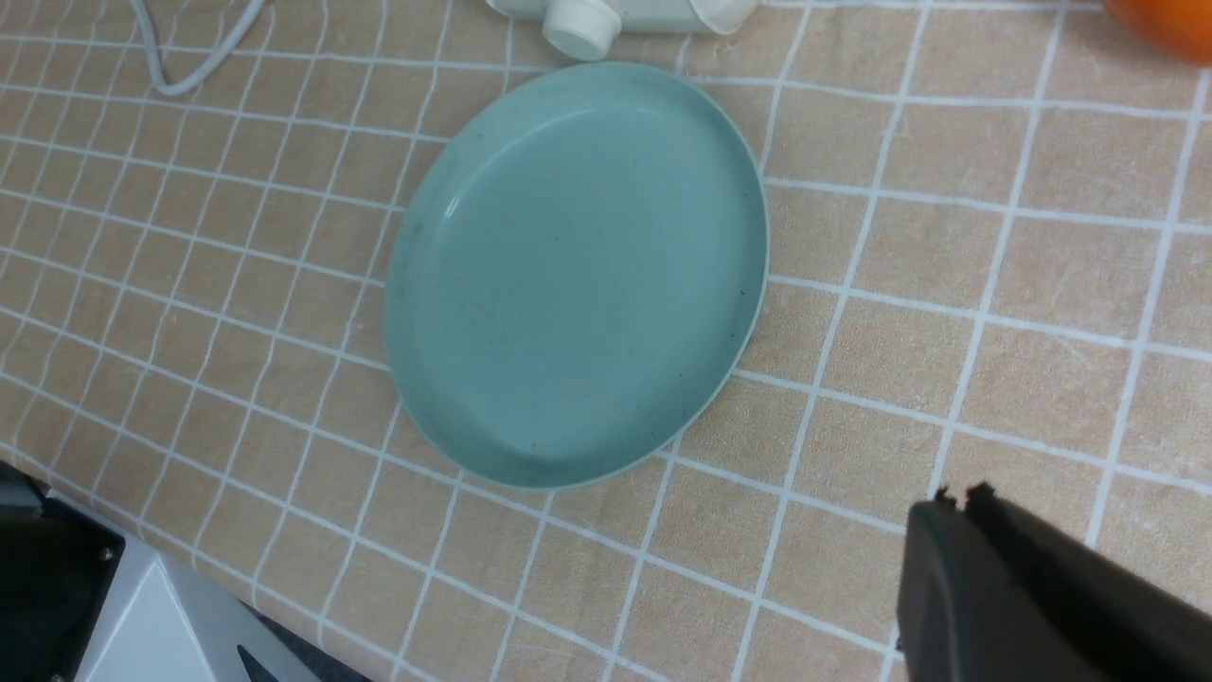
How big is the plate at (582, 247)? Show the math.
True size ≈ 18.8 cm
Edges: (477, 475), (676, 78)
Size in pixels = √((676 − 477)² + (475 − 78)²) = 444 px
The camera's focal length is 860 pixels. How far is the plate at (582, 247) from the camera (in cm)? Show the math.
Depth = focal length × true size / size in pixels = 860 × 18.8 / 444 = 36.4 cm
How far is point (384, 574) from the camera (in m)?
0.395
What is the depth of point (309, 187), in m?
0.478
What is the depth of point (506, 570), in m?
0.366
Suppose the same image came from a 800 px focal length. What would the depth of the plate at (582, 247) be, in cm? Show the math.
Depth = focal length × true size / size in pixels = 800 × 18.8 / 444 = 33.9 cm
